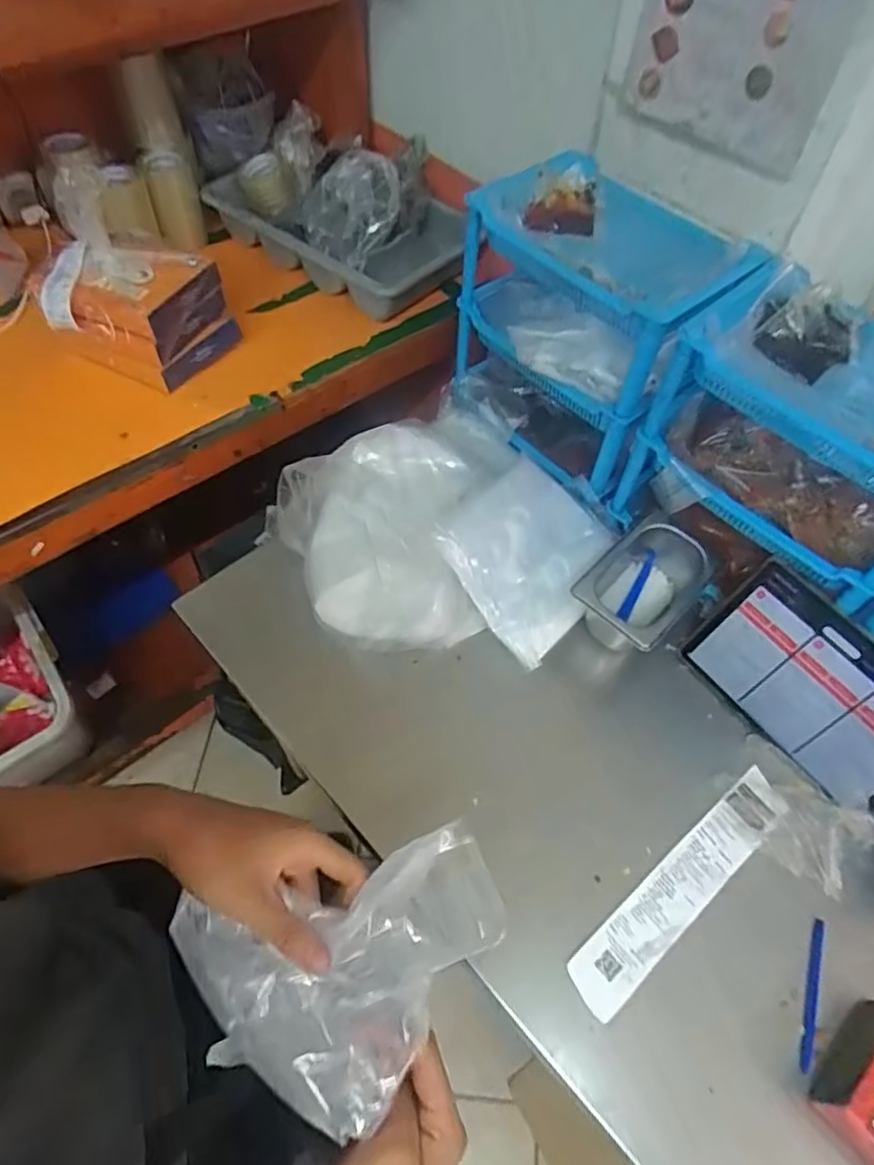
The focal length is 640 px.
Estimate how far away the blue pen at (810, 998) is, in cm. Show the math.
Opposite edges: (819, 918), (805, 1076)
Actual size across the line of sight ≈ 15.2 cm
Size in the image = √((819 - 805)² + (1076 - 918)²) = 159 px
Depth = focal length · actual size / size in the image = 640 · 15.2 / 159 = 61.2 cm
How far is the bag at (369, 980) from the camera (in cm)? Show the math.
Opposite edges: (200, 997), (506, 916)
Actual size across the line of sight ≈ 20.0 cm
Size in the image = √((506 - 200)² + (997 - 916)²) = 317 px
Depth = focal length · actual size / size in the image = 640 · 20.0 / 317 = 40.4 cm
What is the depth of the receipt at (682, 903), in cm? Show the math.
Opposite edges: (770, 784), (581, 1000)
Actual size across the line of sight ≈ 29.2 cm
Size in the image = √((770 - 581)² + (1000 - 784)²) = 287 px
Depth = focal length · actual size / size in the image = 640 · 29.2 / 287 = 65.1 cm
